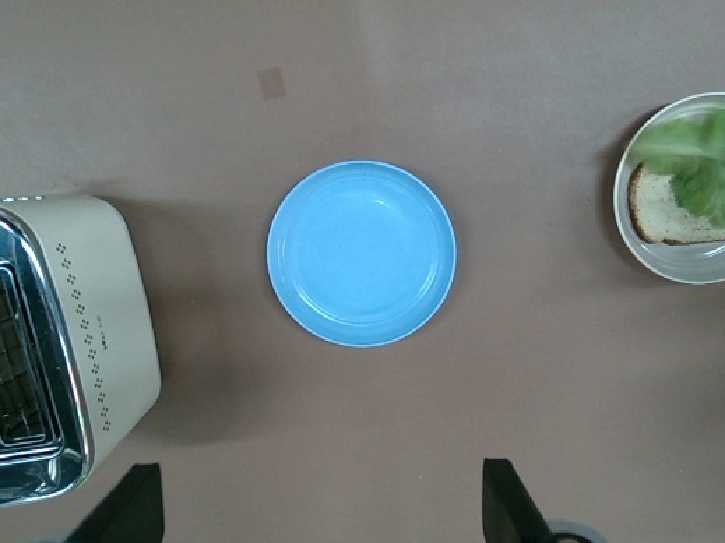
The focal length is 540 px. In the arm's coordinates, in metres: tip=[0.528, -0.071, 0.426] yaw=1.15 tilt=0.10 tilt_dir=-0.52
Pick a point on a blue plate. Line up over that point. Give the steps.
Blue plate: at (361, 249)
Going straight down, the gripper lands at: (355, 252)
Offset right in the image ≈ 0.007 m
Offset up in the image ≈ 0.004 m
Image right, in the arm's axes = (cos(yaw), sin(yaw)) = (cos(1.15), sin(1.15)) = (0.408, 0.913)
Image up, in the arm's axes = (-sin(yaw), cos(yaw)) = (-0.913, 0.408)
Move = offset right × image right + offset up × image up = 0.007 × (0.408, 0.913) + 0.004 × (-0.913, 0.408) = (-0.001, 0.008) m
Goal = tip + move = (0.528, -0.071) + (-0.001, 0.008) = (0.527, -0.063) m
Distance to move = √((-0.001)² + 0.008²) = 0.008 m
Lined up already (within 0.02 m)? 0.008 < 0.02, so yes
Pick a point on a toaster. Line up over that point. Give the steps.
Toaster: at (31, 277)
Going straight down, the gripper lands at: (355, 252)
Offset right in the image ≈ -0.246 m
Offset up in the image ≈ 0.013 m (measured parallel to the ground, though from here the point appears below the landing spot)
Image right, in the arm's axes = (cos(yaw), sin(yaw)) = (cos(1.15), sin(1.15)) = (0.408, 0.913)
Image up, in the arm's axes = (-sin(yaw), cos(yaw)) = (-0.913, 0.408)
Move = offset right × image right + offset up × image up = -0.246 × (0.408, 0.913) + 0.013 × (-0.913, 0.408) = (-0.112, -0.219) m
Goal = tip + move = (0.528, -0.071) + (-0.112, -0.219) = (0.416, -0.290) m
Distance to move = √((-0.112)² + (-0.219)²) = 0.246 m
Lined up already (within 0.02 m)? 0.246 ≥ 0.02, so no
